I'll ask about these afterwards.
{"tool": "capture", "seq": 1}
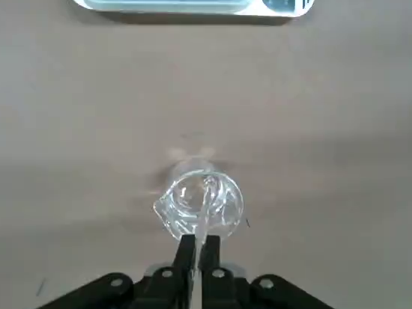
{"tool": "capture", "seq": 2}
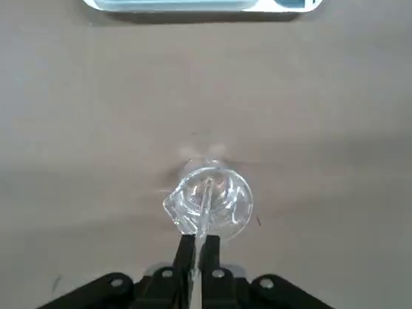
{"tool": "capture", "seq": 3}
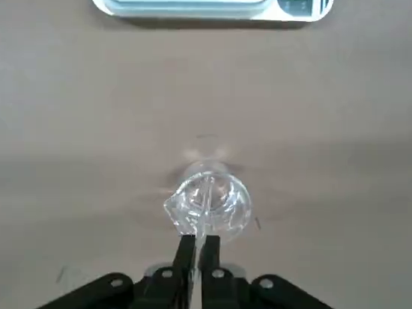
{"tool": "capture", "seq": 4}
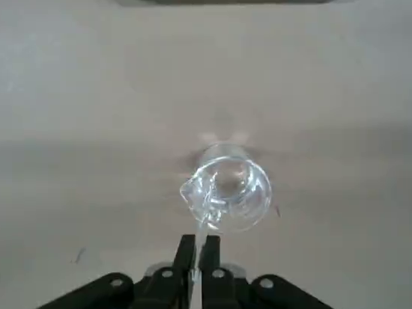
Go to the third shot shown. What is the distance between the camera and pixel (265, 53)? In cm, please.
27.0cm.
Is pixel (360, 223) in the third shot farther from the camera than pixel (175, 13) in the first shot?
Yes.
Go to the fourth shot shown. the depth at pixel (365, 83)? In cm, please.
25.8cm.
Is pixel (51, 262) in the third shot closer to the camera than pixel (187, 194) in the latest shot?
No.
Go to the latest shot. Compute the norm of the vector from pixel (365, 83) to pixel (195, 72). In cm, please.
15.5cm.
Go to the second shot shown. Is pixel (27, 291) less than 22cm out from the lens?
No.
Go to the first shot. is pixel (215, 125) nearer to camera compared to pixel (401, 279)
Yes.
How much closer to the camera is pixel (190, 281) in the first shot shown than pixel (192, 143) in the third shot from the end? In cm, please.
14.2cm.
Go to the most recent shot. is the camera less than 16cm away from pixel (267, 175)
No.
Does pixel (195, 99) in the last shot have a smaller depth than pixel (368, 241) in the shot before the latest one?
Yes.
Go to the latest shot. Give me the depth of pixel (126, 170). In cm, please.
27.8cm.
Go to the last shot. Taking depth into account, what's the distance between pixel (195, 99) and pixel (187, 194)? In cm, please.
8.6cm.
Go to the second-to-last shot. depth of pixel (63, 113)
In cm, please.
27.0cm.
